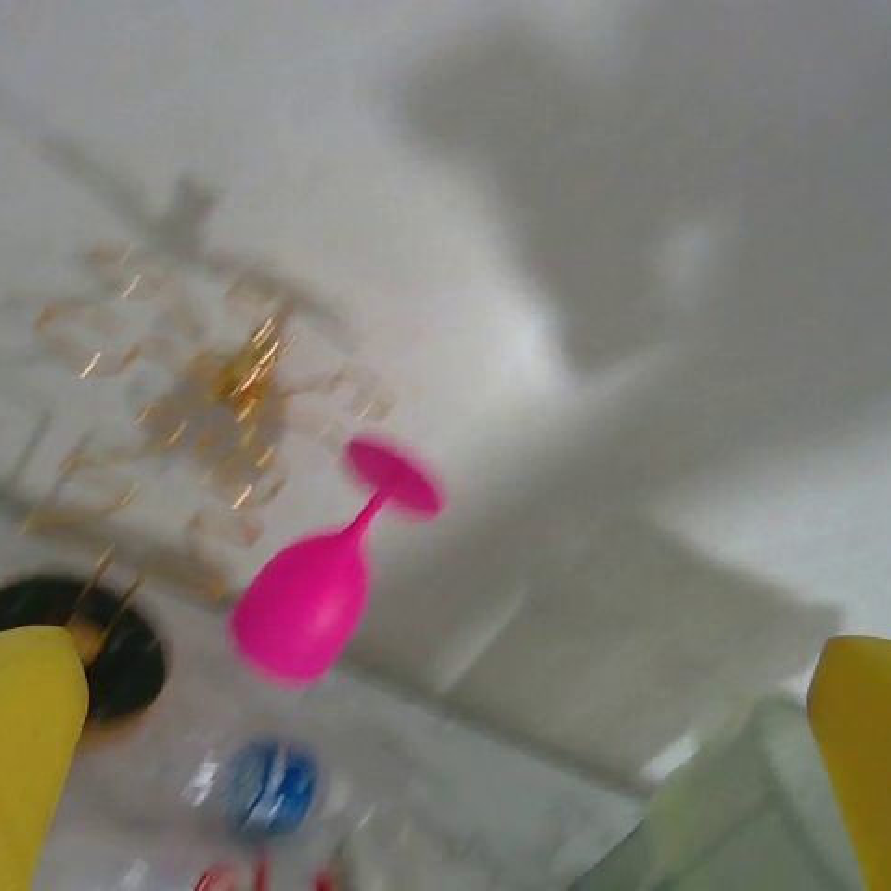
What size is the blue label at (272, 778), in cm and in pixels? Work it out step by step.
Real size ≈ 6.6 cm
Opposite edges: (272, 741), (272, 834)
Apparent size = 834 − 741 = 93 px
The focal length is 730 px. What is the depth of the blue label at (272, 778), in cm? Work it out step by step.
Depth = focal length × real size ÷ apparent size = 730 × 6.6 ÷ 93 = 51.8 cm
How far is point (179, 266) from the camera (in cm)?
57.5
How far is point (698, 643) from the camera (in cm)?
81.2
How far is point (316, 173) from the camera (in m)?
0.546
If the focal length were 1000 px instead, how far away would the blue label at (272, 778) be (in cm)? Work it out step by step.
Depth = focal length × real size ÷ apparent size = 1000 × 6.6 ÷ 93 = 71.0 cm
